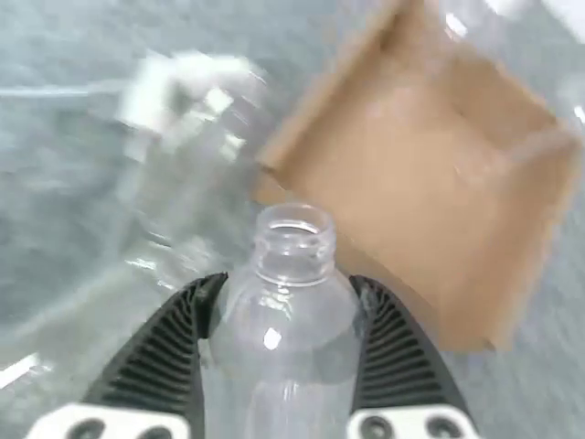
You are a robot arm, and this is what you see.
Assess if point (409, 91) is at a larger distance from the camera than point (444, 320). yes
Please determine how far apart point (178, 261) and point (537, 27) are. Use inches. 14.8 inches
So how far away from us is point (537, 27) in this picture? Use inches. 14.8 inches
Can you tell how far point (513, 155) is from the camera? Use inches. 12.4 inches
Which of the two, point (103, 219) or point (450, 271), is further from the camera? point (450, 271)
